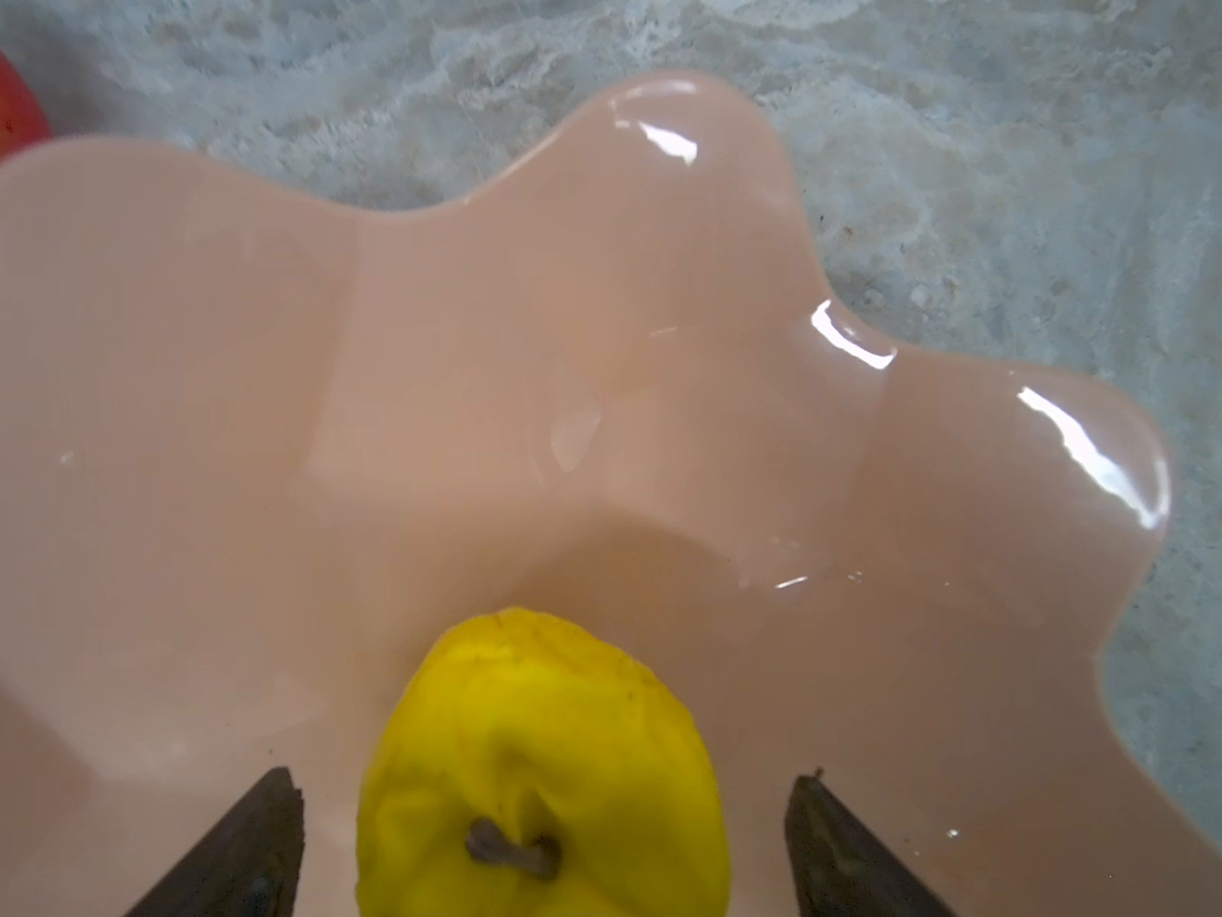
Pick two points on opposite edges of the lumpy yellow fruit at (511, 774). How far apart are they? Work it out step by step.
Physical size ≈ 5.6 cm
Edge pixels: (365, 774), (714, 774)
Apparent size = 714 − 365 = 349 px
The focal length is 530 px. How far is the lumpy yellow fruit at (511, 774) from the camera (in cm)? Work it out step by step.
Distance from the camera = focal length × physical size ÷ apparent size = 530 × 5.6 ÷ 349 = 8.5 cm
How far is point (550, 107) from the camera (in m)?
0.157
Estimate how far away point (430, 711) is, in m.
0.084
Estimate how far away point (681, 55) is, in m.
0.166
